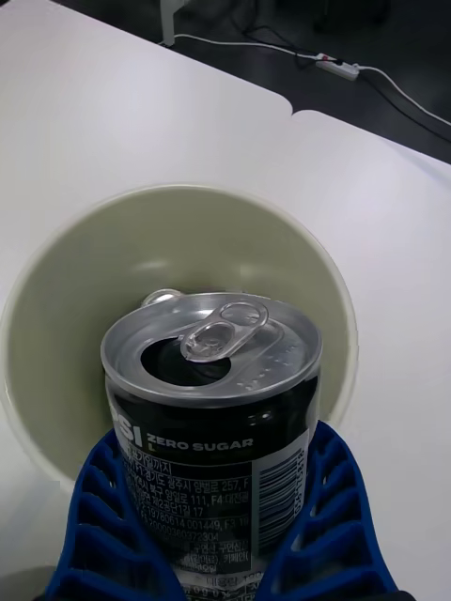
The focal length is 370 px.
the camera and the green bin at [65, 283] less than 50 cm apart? Yes
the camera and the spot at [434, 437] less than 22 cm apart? No
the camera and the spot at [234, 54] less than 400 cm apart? Yes
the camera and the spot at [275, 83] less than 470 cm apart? Yes
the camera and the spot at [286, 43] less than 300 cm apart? Yes
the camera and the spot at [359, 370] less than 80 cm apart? Yes
